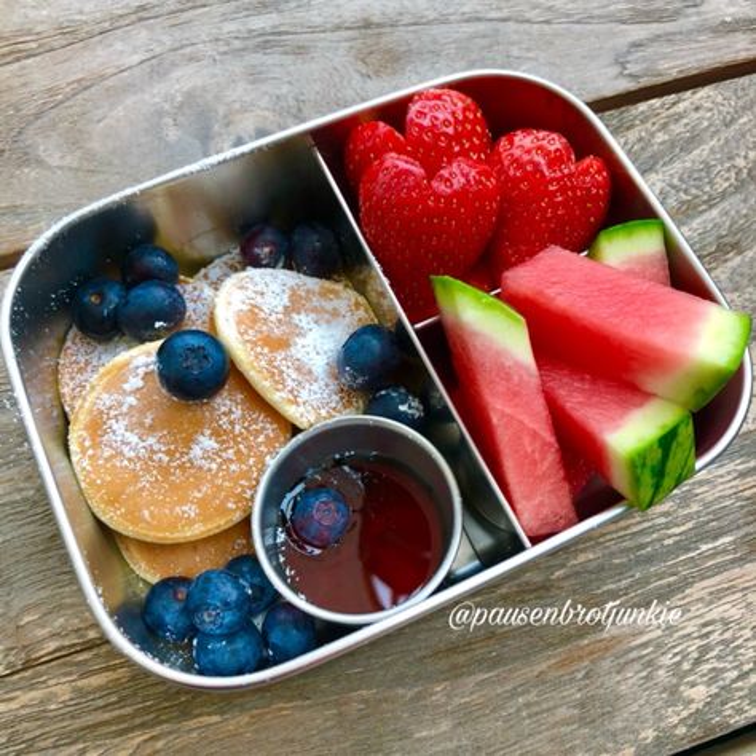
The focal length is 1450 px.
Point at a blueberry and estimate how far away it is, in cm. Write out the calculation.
Location: (192, 364)
Opposite edges: (158, 348), (225, 381)
Size in pixels = sqrt((225 - 158)^2 + (381 - 348)^2) = 75 px
Real size ≈ 1.7 cm
Distance = focal length * real size / size in pixels = 1450 * 1.7 / 75 = 32.9 cm
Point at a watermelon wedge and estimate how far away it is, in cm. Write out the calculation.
Location: (506, 404)
Opposite edges: (455, 279), (554, 531)
Size in pixels = sqrt((554 - 455)^2 + (531 - 279)^2) = 271 px
Real size ≈ 6.1 cm
Distance = focal length * real size / size in pixels = 1450 * 6.1 / 271 = 32.6 cm
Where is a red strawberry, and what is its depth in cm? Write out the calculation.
Location: (426, 222)
Opposite edges: (399, 299), (458, 158)
Size in pixels = sqrt((458 - 399)^2 + (299 - 158)^2) = 153 px
Real size ≈ 3.6 cm
Distance = focal length * real size / size in pixels = 1450 * 3.6 / 153 = 34.1 cm
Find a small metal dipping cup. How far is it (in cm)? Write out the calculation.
Location: (359, 445)
Opposite edges: (252, 528), (448, 468)
Size in pixels = sqrt((448 - 252)^2 + (528 - 468)^2) = 205 px
Real size ≈ 4.8 cm
Distance = focal length * real size / size in pixels = 1450 * 4.8 / 205 = 34.0 cm
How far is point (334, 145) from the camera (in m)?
0.357
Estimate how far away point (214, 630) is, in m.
0.318
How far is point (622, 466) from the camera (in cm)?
31.1
